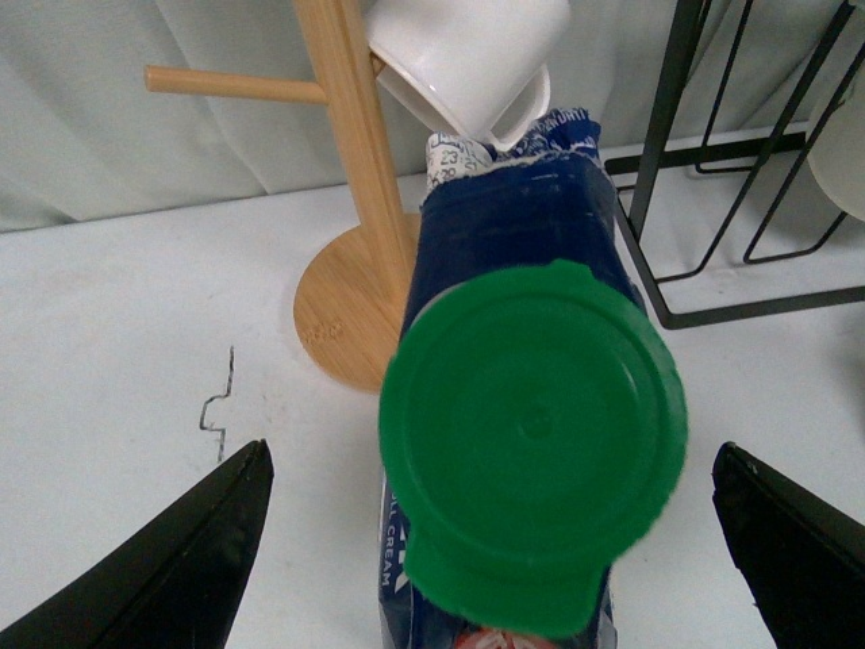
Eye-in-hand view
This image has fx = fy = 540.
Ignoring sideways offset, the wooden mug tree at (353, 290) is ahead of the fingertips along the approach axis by 20.4 cm.
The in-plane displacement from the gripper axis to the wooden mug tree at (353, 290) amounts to 5.4 cm to the left and 6.5 cm down.
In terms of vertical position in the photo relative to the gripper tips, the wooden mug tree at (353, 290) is further up.
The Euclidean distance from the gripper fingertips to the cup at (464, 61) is 14.8 cm.
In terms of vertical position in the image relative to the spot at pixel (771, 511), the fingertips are further up.
